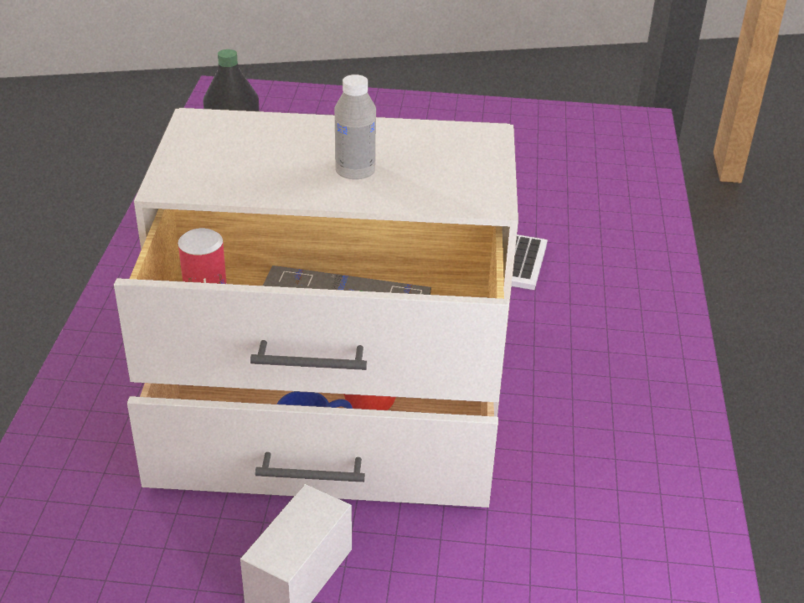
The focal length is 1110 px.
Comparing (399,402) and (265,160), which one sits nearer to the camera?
(265,160)

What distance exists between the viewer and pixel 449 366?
1286 mm

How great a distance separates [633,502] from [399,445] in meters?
0.324

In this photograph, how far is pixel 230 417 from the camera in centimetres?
132.5

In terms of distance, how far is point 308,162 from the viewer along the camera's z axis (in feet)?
4.703

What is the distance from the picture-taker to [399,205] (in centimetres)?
135.9

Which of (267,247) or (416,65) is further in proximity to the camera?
(416,65)

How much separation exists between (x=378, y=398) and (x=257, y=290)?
308 mm

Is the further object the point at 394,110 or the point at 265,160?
the point at 394,110

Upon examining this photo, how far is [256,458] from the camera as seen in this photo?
4.480ft

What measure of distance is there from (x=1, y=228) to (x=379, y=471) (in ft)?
6.372

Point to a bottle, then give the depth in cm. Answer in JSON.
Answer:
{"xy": [355, 130], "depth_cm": 136.1}

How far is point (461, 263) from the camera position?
149.0 centimetres

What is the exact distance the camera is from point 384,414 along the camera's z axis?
131.4 centimetres

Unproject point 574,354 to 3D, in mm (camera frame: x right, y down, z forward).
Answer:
(256, 79, 1651)

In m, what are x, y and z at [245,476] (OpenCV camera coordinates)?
(-0.195, 0.219, 1.387)

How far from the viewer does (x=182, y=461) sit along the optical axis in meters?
1.376

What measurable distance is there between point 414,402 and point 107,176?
191.0cm
